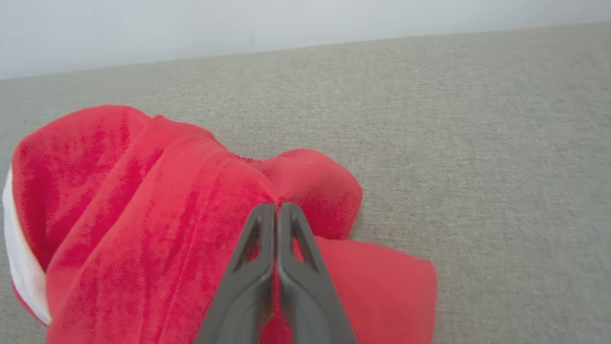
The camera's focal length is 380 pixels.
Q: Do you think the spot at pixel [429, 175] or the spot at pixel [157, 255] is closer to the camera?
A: Pretty sure it's the spot at pixel [157, 255].
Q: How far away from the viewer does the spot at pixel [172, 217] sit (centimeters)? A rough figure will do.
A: 11 centimeters from the camera.
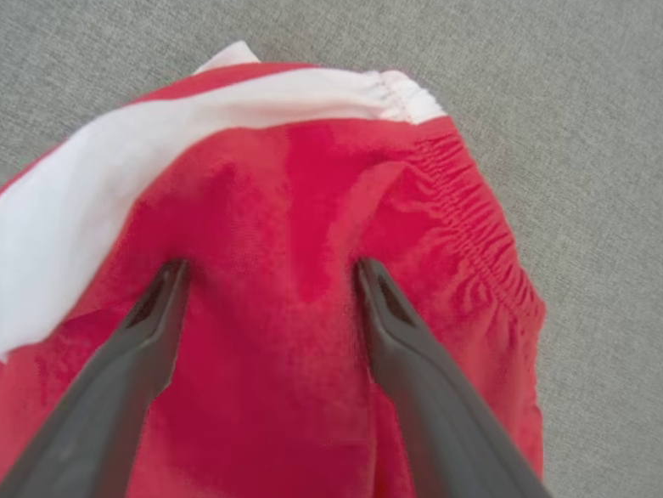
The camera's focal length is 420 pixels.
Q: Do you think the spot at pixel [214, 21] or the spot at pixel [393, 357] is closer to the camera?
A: Pretty sure it's the spot at pixel [393, 357].
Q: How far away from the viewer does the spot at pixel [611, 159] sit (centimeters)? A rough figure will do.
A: 18 centimeters from the camera.
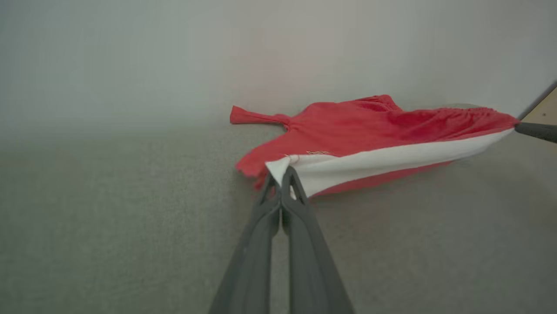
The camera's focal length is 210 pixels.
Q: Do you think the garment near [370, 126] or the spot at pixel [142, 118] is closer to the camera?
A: Pretty sure it's the garment near [370, 126].
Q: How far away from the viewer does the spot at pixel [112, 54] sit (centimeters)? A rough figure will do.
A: 27 centimeters from the camera.
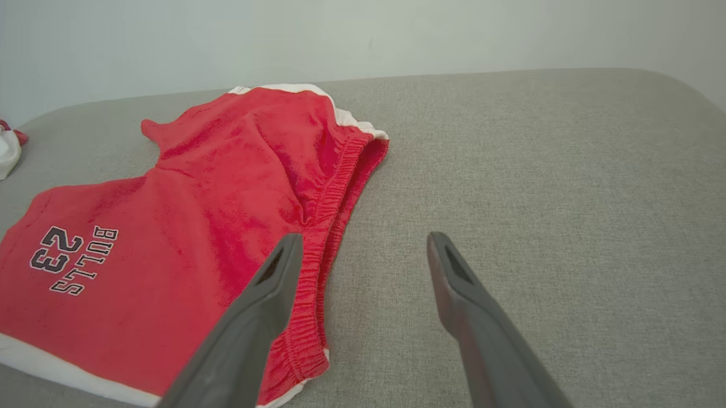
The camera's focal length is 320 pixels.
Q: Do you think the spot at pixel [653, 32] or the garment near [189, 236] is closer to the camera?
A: Pretty sure it's the garment near [189, 236].
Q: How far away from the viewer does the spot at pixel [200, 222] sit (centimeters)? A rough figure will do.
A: 24 centimeters from the camera.
